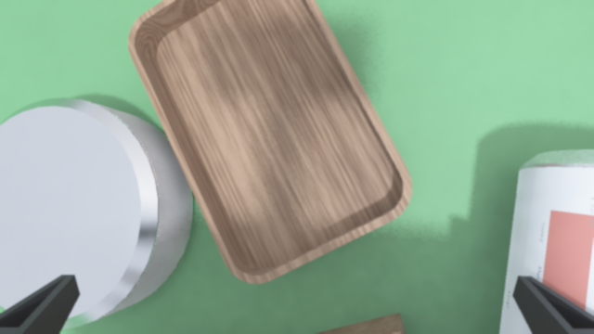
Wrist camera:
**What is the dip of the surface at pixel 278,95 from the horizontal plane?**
0 degrees

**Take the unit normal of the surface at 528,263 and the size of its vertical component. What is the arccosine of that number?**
72 degrees

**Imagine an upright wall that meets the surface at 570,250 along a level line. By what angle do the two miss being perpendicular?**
51 degrees

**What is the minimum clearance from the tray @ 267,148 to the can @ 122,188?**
5 millimeters

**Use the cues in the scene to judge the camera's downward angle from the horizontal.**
77 degrees

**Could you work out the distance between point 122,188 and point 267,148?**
56 millimeters

